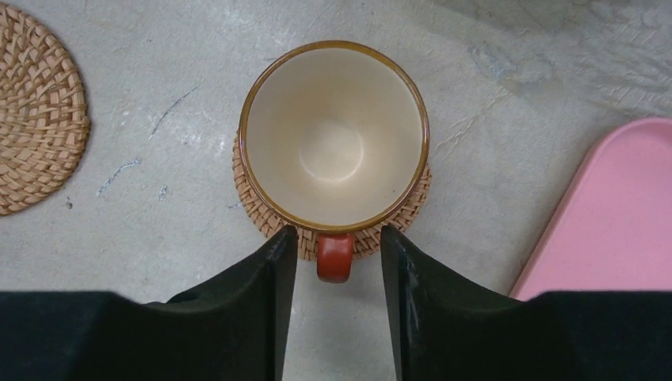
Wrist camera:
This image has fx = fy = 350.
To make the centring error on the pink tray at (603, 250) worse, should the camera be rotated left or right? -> left
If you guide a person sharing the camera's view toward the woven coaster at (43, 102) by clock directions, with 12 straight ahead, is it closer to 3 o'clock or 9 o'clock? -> 9 o'clock
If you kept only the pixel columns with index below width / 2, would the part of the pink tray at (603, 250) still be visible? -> no
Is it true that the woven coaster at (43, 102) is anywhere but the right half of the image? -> yes
